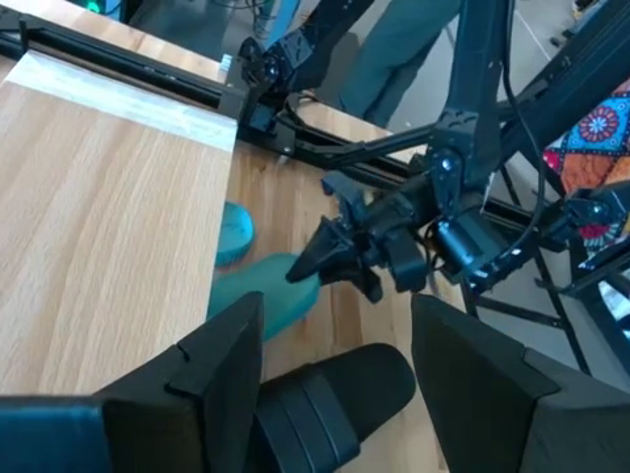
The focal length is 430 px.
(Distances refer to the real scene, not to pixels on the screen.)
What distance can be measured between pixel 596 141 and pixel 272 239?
110.77 inches

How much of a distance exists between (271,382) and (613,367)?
7.647 ft

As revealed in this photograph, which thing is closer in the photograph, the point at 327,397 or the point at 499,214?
the point at 327,397

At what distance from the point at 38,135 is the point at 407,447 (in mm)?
455

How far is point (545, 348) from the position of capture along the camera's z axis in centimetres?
197.1

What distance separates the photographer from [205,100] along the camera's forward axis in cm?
65.2

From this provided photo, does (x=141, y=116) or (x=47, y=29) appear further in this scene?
(x=47, y=29)

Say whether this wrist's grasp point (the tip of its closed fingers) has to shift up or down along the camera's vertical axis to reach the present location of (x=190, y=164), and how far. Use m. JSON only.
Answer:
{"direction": "up", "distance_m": 0.082}

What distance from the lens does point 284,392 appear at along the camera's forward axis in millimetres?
380

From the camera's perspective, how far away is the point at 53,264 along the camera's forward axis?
26.1 cm

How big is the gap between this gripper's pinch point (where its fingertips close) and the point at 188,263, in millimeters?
218

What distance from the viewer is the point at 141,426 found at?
0.128 ft

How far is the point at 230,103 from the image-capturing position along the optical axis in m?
0.640

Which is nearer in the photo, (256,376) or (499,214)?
(256,376)

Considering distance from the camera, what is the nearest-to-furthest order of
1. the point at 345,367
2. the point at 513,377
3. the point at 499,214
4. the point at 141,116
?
the point at 513,377 → the point at 141,116 → the point at 345,367 → the point at 499,214

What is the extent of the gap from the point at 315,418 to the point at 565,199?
2.203ft

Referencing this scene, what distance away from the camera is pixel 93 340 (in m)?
0.243

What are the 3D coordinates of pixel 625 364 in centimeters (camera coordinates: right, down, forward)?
(152.2, 62.8, 209.4)

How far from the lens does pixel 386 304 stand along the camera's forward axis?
571 mm

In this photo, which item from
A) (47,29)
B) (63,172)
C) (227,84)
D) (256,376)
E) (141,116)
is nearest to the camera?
(256,376)

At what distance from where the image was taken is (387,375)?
0.465 m

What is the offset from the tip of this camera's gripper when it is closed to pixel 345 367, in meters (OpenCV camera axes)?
(0.025, 0.118, 0.338)

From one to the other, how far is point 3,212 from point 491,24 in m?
0.402

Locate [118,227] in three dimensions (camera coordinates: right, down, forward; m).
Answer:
(-0.140, -0.006, 0.299)

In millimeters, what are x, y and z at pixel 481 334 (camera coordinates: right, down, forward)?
(32, 19, 82)

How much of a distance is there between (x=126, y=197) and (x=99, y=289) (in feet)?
0.272

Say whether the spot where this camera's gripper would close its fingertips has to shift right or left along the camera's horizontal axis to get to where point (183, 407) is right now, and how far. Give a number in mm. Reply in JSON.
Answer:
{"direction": "left", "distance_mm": 24}
